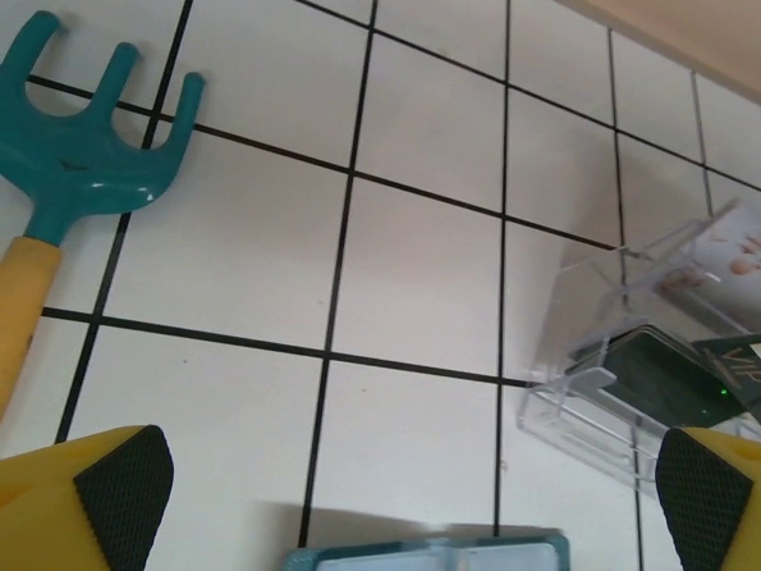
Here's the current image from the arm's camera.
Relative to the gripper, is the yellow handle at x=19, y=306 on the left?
Yes.

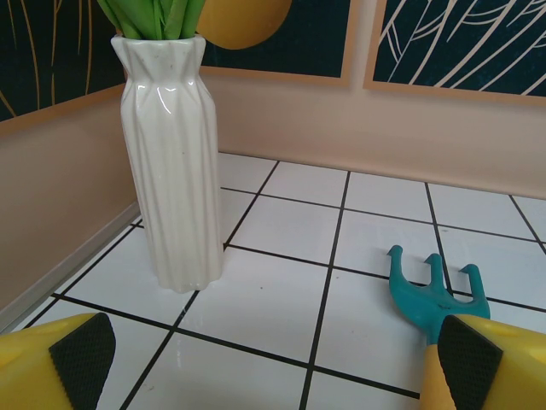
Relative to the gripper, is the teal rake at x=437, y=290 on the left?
No.

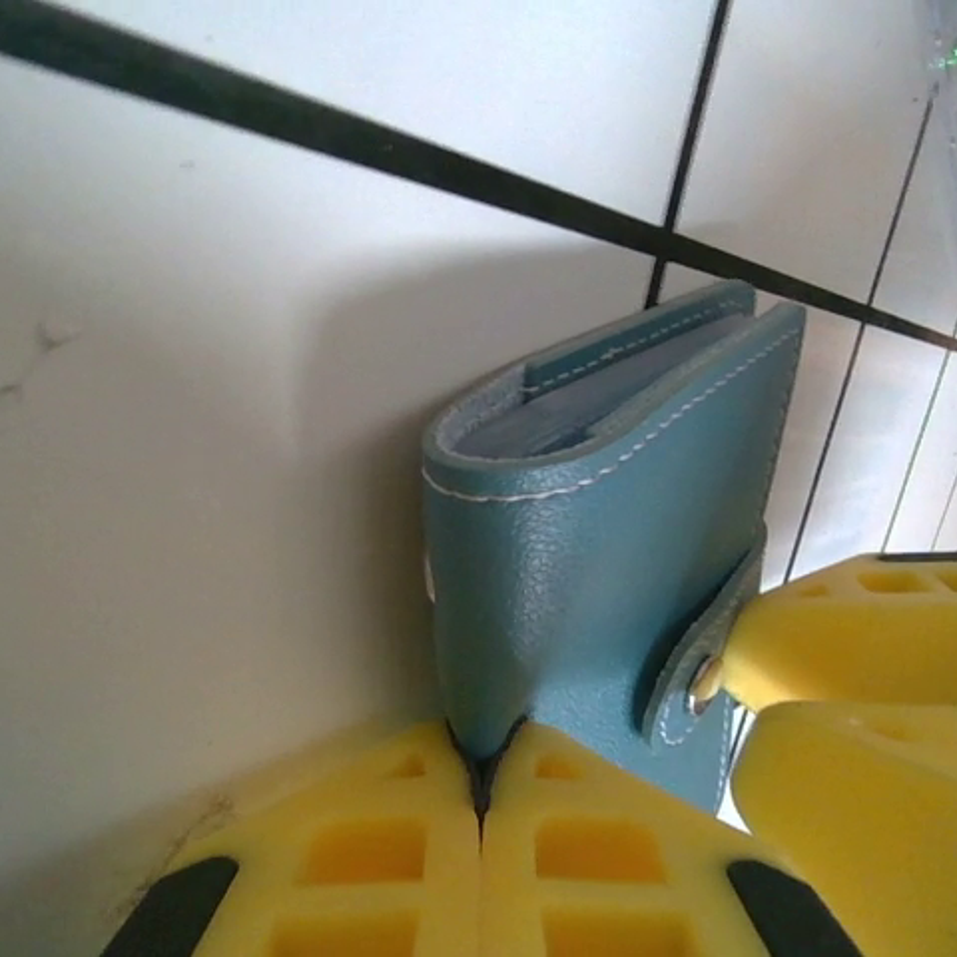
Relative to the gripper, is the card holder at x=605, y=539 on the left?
No.

